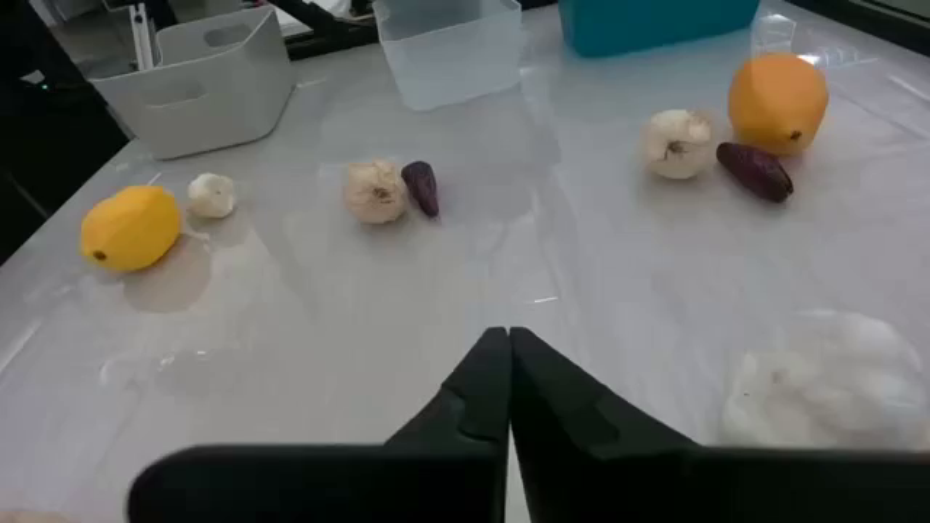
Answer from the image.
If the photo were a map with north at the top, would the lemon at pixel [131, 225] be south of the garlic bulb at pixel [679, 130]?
yes

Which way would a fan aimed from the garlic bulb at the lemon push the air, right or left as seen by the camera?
left

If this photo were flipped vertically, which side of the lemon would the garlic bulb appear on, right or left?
right

